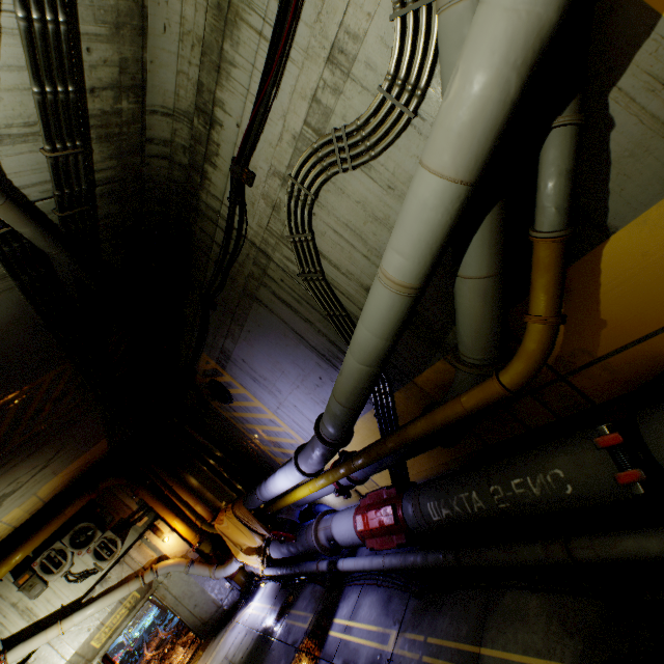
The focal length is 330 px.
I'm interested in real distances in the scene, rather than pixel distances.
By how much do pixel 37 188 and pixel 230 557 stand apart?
12931 millimetres

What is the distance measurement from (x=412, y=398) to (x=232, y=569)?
9993mm

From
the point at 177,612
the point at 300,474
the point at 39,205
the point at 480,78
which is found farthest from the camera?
the point at 177,612

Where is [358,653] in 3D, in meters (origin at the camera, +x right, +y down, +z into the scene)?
(0.39, 4.76, 4.92)

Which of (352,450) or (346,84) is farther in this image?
(352,450)

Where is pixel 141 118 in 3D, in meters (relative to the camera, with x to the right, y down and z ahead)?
(-2.55, -2.85, 4.44)

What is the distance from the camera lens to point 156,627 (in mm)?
21578

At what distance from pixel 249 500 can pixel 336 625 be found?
381 centimetres

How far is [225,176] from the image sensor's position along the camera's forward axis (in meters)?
4.87

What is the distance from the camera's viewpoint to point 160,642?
16828mm

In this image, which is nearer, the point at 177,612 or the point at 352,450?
the point at 352,450

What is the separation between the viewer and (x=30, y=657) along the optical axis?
9531 millimetres

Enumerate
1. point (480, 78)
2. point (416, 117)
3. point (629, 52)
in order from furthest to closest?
point (416, 117)
point (629, 52)
point (480, 78)

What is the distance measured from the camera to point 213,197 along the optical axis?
17.1ft

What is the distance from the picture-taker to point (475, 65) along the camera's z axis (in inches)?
76.7

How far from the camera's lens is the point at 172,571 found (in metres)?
11.4

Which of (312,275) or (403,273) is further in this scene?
(312,275)

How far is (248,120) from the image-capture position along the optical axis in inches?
165

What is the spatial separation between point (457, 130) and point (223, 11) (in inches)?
131

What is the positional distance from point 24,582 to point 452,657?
42.5ft

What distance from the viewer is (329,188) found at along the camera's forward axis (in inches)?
163

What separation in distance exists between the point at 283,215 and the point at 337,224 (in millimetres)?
877

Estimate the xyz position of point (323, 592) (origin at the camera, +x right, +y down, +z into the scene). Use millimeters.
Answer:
(-188, 5563, 7078)
